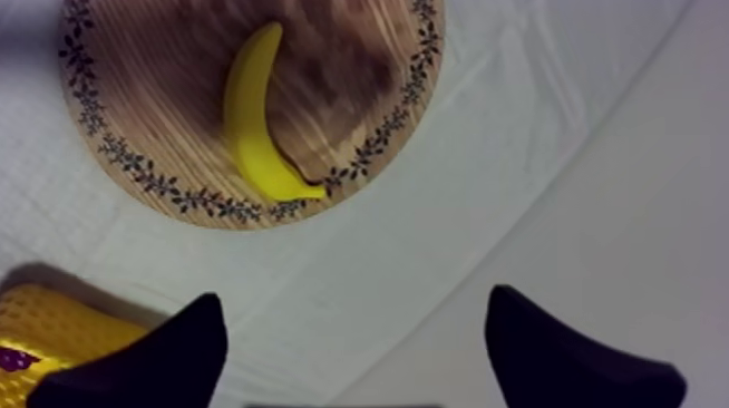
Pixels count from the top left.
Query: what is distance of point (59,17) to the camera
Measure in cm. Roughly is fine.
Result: ~23 centimetres.
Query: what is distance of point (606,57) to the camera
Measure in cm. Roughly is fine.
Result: ~44 centimetres.
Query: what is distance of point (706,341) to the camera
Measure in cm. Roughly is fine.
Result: ~33 centimetres.
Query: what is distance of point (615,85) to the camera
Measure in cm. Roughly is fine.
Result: ~46 centimetres.
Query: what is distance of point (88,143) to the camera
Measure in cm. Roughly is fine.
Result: ~27 centimetres.
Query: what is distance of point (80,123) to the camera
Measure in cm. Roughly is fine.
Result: ~26 centimetres.
